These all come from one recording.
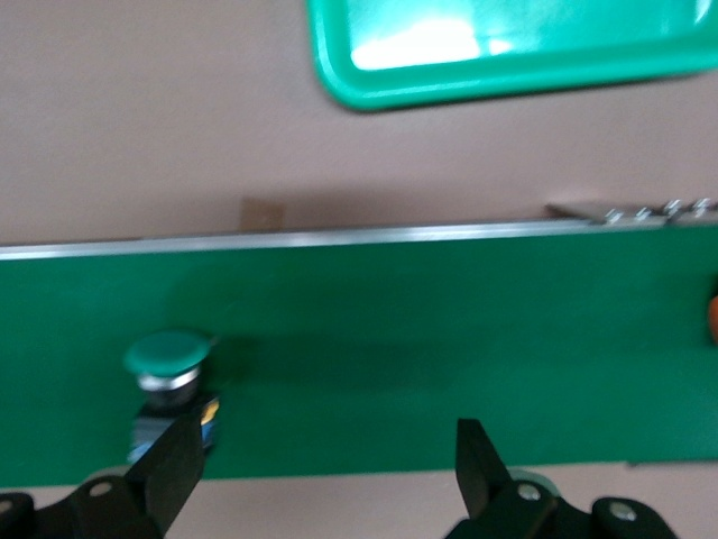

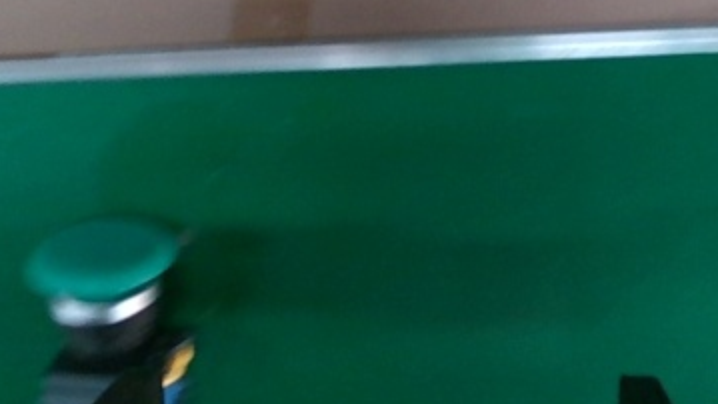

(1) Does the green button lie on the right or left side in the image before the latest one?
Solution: left
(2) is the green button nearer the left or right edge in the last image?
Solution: left
